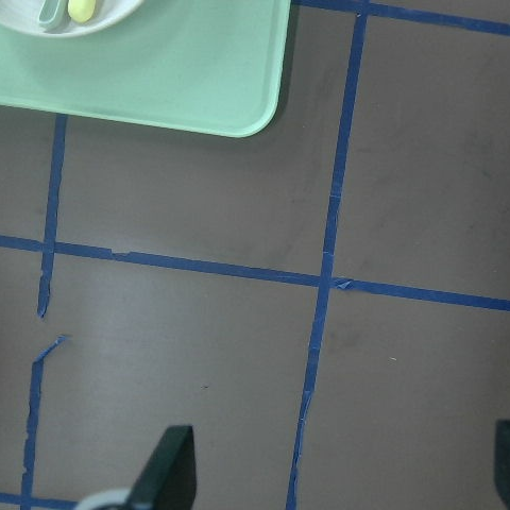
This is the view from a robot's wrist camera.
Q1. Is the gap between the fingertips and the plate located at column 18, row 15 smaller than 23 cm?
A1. No.

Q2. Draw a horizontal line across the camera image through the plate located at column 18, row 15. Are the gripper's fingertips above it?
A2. No.

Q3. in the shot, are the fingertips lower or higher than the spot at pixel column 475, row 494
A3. Higher.

